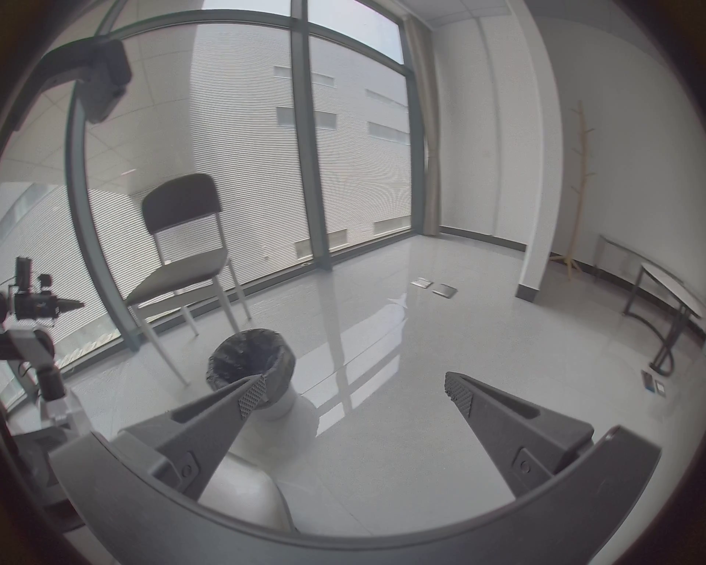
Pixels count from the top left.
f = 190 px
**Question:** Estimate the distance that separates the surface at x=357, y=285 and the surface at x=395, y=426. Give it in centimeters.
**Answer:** 91 centimeters

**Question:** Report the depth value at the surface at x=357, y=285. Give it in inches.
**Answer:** 51 inches

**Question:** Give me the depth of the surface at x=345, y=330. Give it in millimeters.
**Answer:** 904 millimeters

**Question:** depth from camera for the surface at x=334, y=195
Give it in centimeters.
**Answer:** 153 centimeters

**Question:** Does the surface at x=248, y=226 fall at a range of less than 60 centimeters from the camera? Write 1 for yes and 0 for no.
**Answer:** 0

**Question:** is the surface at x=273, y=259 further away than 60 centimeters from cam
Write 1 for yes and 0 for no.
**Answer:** 1

